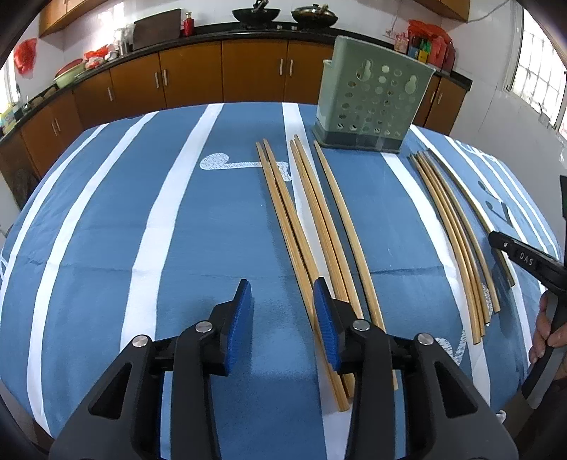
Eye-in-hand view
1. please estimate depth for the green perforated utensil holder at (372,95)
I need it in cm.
20.1
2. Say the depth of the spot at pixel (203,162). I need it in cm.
22.1
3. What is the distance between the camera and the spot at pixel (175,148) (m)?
0.238
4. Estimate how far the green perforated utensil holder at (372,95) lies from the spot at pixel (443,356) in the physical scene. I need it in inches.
10.0
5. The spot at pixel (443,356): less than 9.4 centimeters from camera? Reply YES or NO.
YES.
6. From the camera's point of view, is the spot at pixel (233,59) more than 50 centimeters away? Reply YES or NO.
YES.
